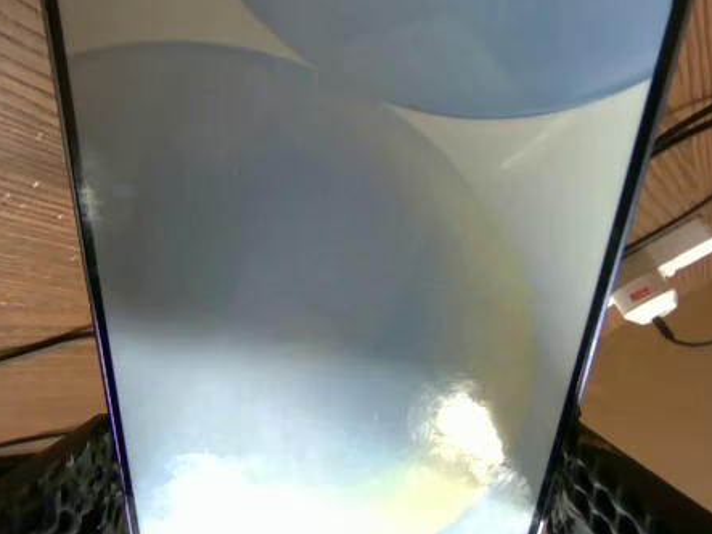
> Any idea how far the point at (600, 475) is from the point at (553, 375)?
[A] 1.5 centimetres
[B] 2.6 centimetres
A
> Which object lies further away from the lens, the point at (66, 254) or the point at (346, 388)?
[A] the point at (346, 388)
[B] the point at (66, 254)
B
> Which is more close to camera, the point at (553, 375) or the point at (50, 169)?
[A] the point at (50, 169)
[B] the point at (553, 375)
B
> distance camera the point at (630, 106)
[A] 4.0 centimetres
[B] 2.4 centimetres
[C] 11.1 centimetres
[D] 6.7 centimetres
D
